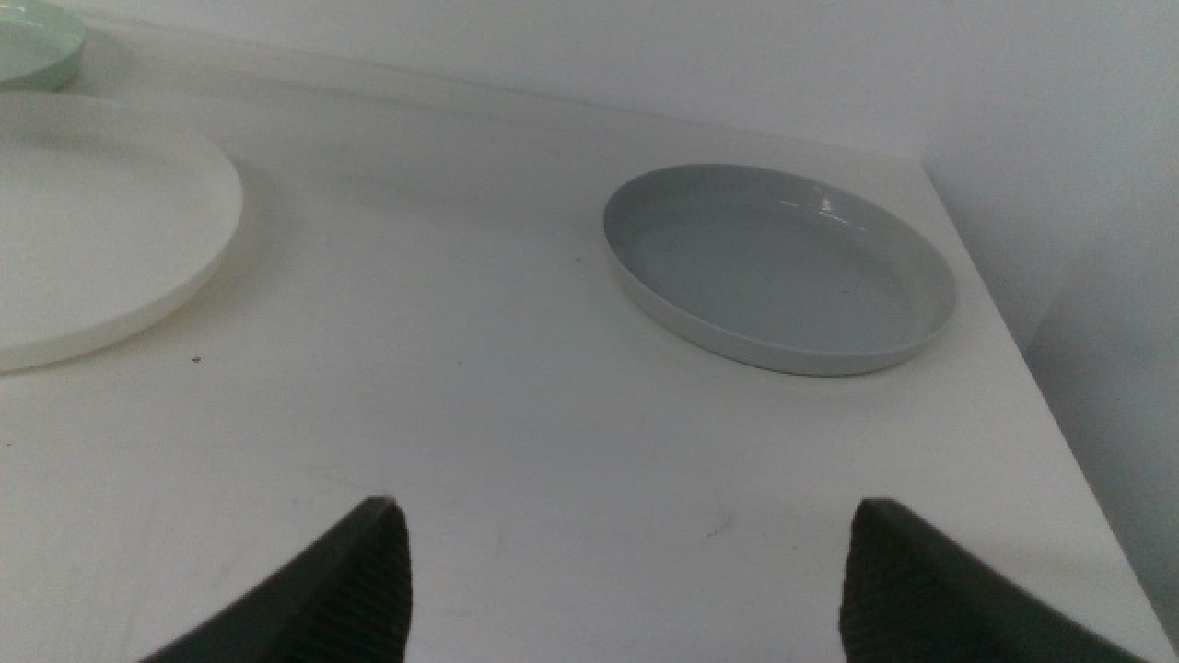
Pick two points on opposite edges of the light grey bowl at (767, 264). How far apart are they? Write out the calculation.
Actual size ≈ 17.9 cm
Edges: (604, 228), (949, 314)
Size in the image = √((949 − 604)² + (314 − 228)²) = 356 px
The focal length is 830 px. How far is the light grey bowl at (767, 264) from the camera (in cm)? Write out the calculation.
Distance from the camera = focal length × actual size / size in the image = 830 × 17.9 / 356 = 41.7 cm
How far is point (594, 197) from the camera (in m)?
0.492
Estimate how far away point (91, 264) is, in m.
0.370
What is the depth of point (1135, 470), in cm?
52.6
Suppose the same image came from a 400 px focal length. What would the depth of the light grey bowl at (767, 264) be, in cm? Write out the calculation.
Distance from the camera = focal length × actual size / size in the image = 400 × 17.9 / 356 = 20.1 cm
